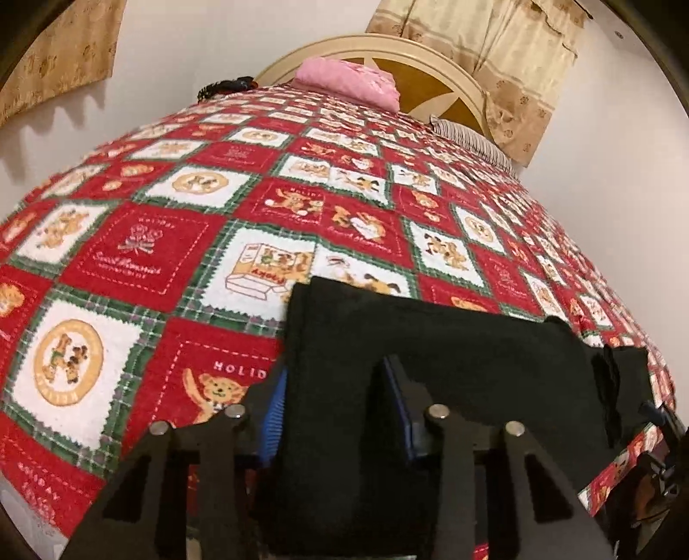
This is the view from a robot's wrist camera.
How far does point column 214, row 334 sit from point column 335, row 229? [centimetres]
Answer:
Roughly 12.5 cm.
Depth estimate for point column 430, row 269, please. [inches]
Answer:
It's 8.1 in away.
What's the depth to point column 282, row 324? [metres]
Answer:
Somewhere near 0.131 m.
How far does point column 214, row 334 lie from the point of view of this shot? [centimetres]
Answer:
The depth is 11.5 cm.
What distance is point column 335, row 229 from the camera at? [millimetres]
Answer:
The camera is 202 mm from point column 335, row 229.
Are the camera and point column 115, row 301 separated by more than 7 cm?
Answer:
yep
